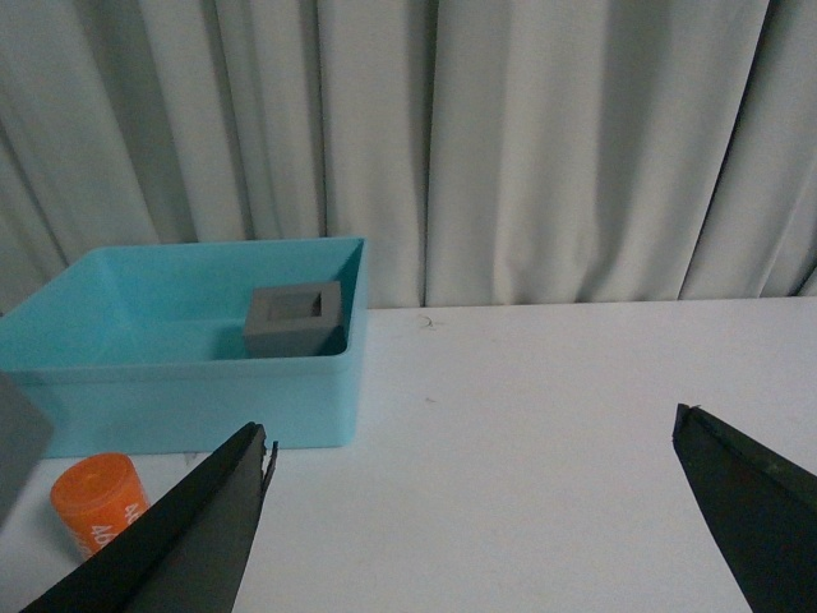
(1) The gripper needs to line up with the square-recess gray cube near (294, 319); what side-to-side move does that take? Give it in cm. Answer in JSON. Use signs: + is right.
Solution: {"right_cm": -11.4}
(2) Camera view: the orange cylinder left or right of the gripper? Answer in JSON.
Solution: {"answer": "left"}
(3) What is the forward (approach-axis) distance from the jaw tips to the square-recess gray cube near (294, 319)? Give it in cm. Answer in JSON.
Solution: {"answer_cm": 32.3}
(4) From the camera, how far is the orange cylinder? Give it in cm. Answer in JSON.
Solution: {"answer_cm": 30.0}
